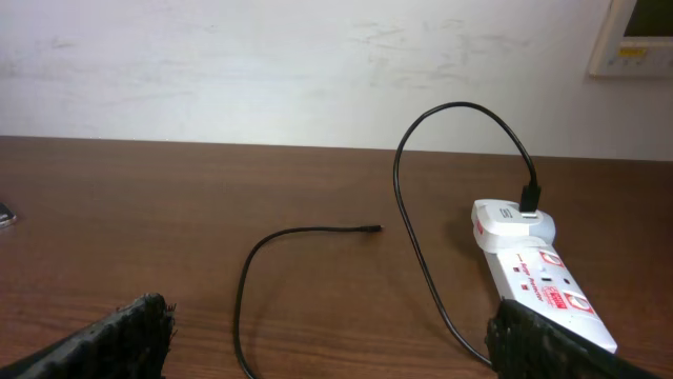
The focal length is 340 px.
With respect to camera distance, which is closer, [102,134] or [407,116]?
[407,116]

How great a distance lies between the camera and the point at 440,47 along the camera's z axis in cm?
53.9

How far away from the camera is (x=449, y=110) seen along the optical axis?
58.9cm

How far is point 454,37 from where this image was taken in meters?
0.529

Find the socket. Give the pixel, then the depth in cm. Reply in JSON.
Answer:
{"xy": [536, 279], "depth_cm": 31.4}

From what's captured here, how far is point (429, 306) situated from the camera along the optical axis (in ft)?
1.048

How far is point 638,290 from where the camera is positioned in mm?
337

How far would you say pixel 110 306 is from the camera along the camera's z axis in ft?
1.032

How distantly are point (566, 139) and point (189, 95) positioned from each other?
2.199 ft

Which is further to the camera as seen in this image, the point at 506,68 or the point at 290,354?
the point at 506,68

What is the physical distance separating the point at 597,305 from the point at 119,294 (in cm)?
45.6

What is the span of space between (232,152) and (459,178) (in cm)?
39.6

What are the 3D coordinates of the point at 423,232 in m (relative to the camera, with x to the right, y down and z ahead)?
(0.110, 0.054, 0.421)

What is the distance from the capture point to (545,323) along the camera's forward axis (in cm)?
7.5

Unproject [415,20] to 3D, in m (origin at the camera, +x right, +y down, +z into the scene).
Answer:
(0.127, -0.258, 0.523)

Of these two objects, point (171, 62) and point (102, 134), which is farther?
point (102, 134)

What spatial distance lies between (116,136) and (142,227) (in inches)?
13.41

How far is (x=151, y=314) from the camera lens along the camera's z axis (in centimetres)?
8.6
